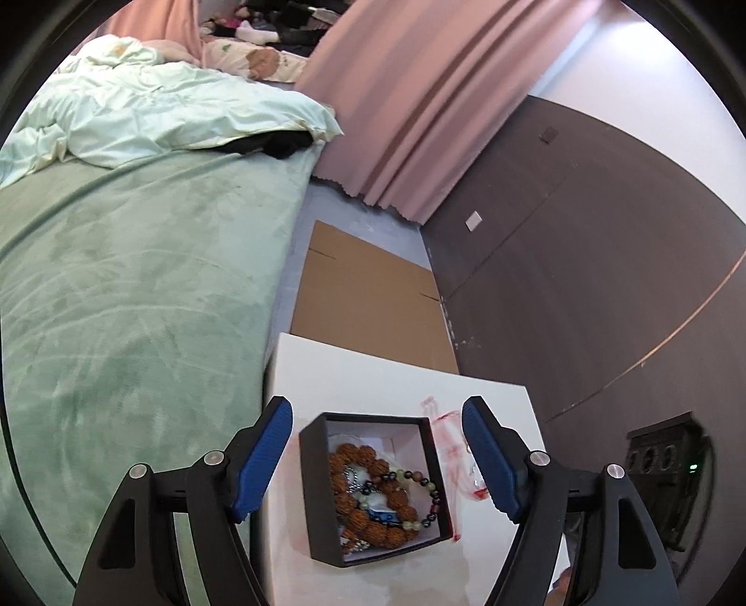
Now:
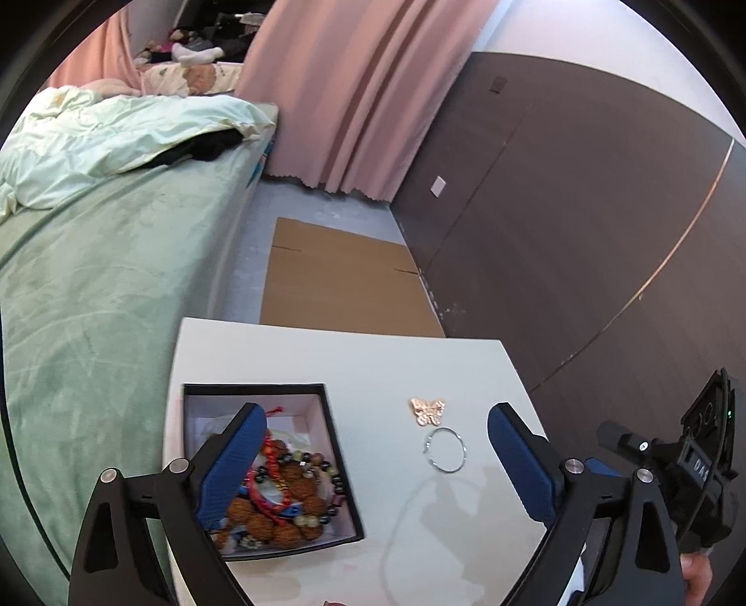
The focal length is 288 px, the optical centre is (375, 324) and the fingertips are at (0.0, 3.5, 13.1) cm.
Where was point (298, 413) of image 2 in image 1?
[386, 436]
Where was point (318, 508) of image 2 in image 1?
[413, 515]
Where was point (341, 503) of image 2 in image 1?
[437, 511]
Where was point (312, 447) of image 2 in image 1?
[403, 465]
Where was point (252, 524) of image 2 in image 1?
[372, 530]
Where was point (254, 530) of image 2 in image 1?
[373, 535]
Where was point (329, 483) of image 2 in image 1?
[425, 495]
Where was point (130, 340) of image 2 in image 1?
[223, 346]
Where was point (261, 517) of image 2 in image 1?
[377, 524]
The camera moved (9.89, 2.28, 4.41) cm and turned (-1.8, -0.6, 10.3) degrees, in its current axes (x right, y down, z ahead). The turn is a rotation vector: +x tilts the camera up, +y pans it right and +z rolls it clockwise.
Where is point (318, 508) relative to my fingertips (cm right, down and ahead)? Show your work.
Same point in image 1: (413, 515)
Lens distortion: too large to triangulate
Depth: about 16.0 cm
Right of the camera: about -3.8 cm
Down from the camera: about 12.2 cm
From the fingertips = (right, down, depth) - fingertips = (-3.8, 12.2, 16.0) - (0.0, 3.5, 13.1) = (-3.8, 8.7, 2.9) cm
Is that point where the fingertips would close? no
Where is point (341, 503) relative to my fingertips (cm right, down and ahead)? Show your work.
Same point in image 1: (437, 511)
Lens distortion: too large to triangulate
Depth: about 15.2 cm
Right of the camera: about -2.1 cm
Down from the camera: about 11.1 cm
From the fingertips = (right, down, depth) - fingertips = (-2.1, 11.1, 15.2) - (0.0, 3.5, 13.1) = (-2.1, 7.6, 2.1) cm
Is that point where the fingertips would close? no
